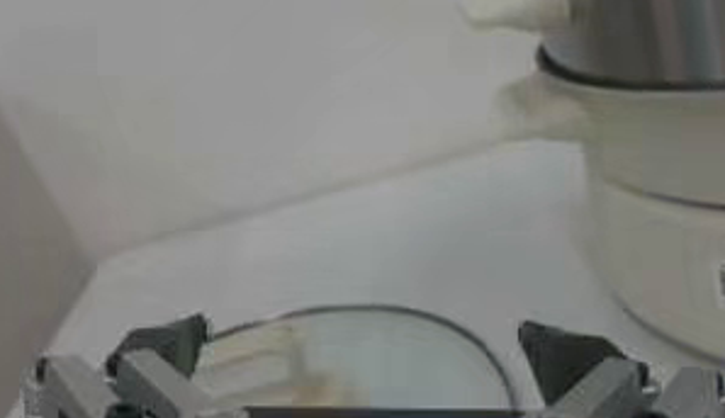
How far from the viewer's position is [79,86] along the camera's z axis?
74.4 cm

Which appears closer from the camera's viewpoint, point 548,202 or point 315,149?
point 548,202

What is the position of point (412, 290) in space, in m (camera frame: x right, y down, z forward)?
(0.034, 0.055, 0.567)

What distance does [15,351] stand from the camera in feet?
2.773

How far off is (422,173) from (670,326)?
373 millimetres

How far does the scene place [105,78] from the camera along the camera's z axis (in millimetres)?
742

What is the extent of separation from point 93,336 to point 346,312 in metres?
0.226

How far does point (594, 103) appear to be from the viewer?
38.4 cm

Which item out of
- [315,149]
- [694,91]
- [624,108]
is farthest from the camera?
[315,149]

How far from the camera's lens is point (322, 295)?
1.954 feet

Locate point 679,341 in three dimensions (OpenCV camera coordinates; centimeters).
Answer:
(15.7, 6.5, 41.0)

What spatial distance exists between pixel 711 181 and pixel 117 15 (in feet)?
1.818

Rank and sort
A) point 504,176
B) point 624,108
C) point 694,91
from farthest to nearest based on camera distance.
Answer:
point 504,176
point 624,108
point 694,91

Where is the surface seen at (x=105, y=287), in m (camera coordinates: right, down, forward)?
(-0.233, 0.071, 0.727)

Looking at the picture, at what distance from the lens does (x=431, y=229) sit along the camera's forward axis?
0.646 m

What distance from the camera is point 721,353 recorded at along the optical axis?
15.29 inches

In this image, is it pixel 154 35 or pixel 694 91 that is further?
pixel 154 35

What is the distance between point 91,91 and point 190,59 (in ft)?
0.335

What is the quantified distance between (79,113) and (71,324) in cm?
20.4

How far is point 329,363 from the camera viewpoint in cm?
50.9

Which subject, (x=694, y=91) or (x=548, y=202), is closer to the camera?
(x=694, y=91)

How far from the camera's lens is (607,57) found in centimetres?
36.5

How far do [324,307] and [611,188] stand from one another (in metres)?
0.234
